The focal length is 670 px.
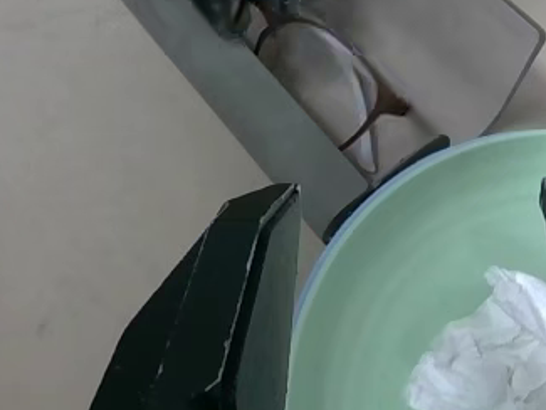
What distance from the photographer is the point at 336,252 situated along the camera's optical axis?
0.506 feet

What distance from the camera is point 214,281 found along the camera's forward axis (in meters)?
0.068

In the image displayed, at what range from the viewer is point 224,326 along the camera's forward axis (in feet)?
0.208

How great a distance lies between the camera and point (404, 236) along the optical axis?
16.7cm

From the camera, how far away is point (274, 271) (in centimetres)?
7.6

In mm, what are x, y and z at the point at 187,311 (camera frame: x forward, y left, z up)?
(66, 8, -10)

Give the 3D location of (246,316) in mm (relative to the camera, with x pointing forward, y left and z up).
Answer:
(64, 2, -10)

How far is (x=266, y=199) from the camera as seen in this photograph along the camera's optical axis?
0.085 metres

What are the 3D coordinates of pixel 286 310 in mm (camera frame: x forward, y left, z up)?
(88, -2, -14)

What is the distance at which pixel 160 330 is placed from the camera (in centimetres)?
6.5

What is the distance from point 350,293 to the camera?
0.159 metres

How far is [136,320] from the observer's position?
67mm
